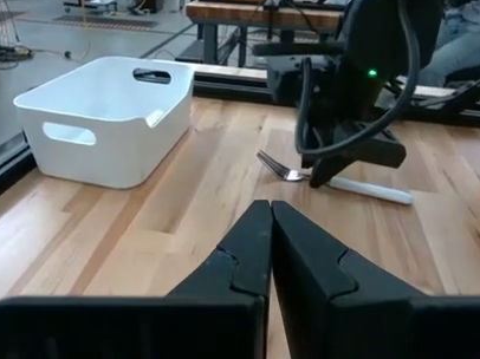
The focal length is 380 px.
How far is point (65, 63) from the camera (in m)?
3.58
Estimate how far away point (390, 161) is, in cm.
31.4
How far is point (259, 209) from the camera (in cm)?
9.8
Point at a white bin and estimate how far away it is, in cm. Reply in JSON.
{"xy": [102, 136], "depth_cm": 36.2}
